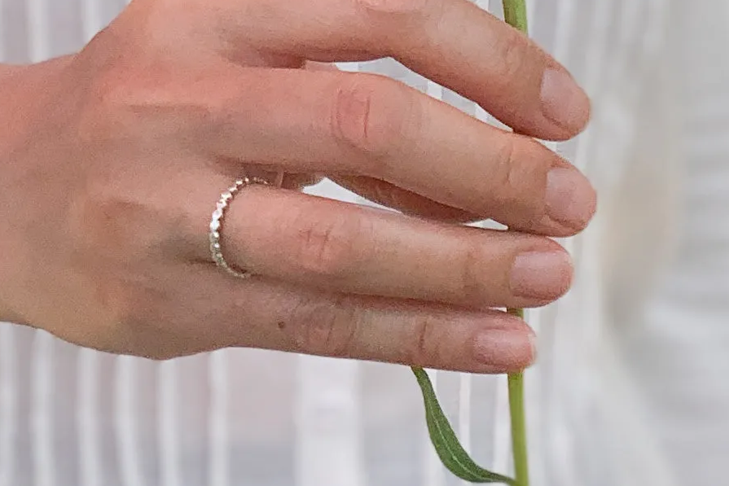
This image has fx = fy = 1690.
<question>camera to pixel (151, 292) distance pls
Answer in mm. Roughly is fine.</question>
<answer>approx. 392 millimetres</answer>
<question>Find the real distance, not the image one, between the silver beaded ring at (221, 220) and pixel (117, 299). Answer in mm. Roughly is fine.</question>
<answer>approx. 39 millimetres</answer>
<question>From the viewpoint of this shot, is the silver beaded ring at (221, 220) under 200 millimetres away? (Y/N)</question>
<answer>N</answer>
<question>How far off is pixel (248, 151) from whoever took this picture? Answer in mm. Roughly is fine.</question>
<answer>approx. 376 millimetres</answer>
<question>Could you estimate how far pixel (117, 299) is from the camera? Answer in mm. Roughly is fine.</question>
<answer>approx. 398 millimetres</answer>
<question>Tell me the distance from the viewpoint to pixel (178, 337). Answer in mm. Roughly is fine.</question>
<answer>approx. 397 millimetres</answer>
